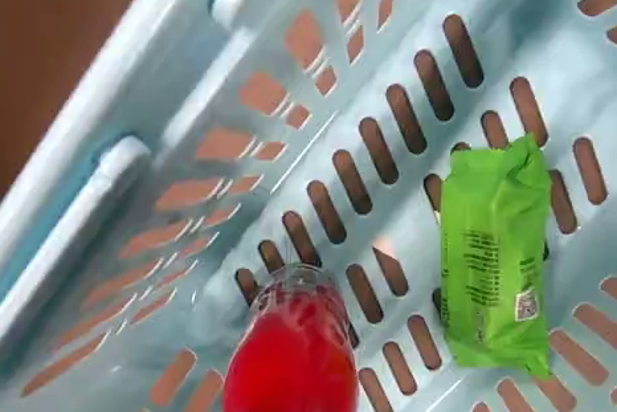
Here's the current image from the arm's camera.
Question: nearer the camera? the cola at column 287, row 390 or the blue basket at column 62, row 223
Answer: the blue basket

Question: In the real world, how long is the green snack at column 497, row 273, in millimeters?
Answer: 114 mm

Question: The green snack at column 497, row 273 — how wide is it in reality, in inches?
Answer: 2.0 in

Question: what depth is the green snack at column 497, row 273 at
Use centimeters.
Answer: 24.0 cm

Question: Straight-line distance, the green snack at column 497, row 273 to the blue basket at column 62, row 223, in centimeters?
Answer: 19.1 cm

